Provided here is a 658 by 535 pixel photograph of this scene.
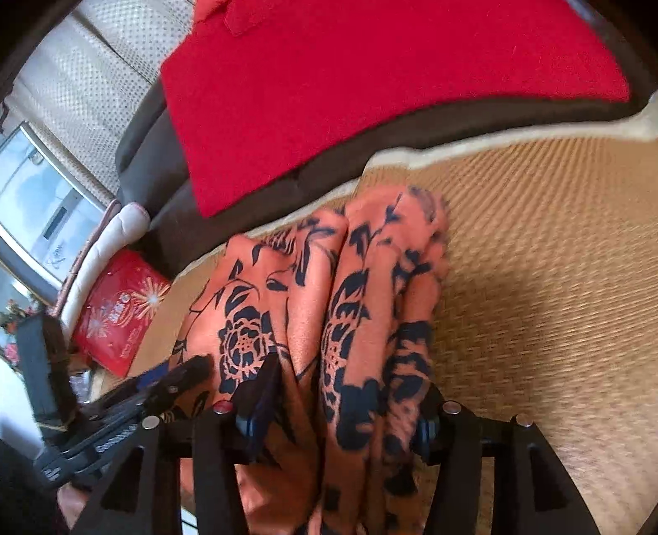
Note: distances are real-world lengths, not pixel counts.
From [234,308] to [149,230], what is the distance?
603mm

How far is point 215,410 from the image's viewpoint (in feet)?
0.227

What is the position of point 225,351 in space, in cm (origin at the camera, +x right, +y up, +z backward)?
(-7.2, -5.7, -16.1)

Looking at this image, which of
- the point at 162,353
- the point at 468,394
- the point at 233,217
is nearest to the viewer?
the point at 468,394

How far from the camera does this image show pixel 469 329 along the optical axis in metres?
0.153

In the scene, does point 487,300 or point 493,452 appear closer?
point 493,452

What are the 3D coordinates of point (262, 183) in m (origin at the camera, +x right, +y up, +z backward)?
(-0.118, 0.150, -0.428)

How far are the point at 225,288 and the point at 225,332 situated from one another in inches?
1.75

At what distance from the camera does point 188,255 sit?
564 millimetres

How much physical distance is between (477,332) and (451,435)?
0.109 meters

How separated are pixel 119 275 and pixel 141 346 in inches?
7.67

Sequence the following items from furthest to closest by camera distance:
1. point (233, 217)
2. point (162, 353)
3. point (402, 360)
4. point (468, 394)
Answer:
point (233, 217) → point (162, 353) → point (468, 394) → point (402, 360)

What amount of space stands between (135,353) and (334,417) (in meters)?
0.656

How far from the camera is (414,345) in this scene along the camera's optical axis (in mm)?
93

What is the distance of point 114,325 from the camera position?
45.9 centimetres

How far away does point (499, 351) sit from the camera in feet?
0.434

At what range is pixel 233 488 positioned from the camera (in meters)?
0.042

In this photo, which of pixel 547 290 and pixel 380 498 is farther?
pixel 547 290

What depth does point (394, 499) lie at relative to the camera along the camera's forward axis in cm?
6.1

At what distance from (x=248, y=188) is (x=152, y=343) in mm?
374

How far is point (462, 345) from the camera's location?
151 millimetres

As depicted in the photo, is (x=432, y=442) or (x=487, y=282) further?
(x=487, y=282)

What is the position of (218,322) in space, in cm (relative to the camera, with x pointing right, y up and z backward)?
(-8.5, -4.1, -18.1)
